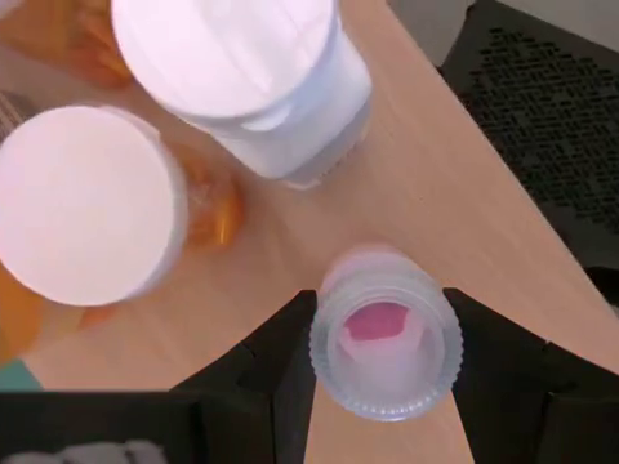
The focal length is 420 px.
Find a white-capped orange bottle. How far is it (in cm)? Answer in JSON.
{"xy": [84, 205], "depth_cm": 9.2}
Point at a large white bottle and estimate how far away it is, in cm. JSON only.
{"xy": [244, 71], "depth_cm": 7.2}
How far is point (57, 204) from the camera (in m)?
0.092
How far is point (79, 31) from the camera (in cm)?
11.8
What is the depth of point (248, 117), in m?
0.073
